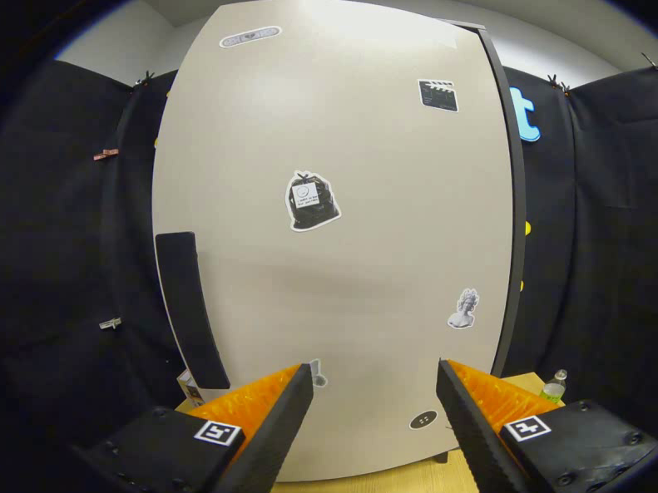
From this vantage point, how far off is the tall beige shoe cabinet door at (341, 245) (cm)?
Approximately 23.7 centimeters.
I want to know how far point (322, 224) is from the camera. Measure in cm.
Approximately 23.3 centimeters.
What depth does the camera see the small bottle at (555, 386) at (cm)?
Approximately 37.0 centimeters.
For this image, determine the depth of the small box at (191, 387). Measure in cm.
Approximately 42.0 centimeters.
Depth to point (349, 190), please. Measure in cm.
Approximately 23.2 centimeters.
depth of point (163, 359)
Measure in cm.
Approximately 76.1 centimeters.
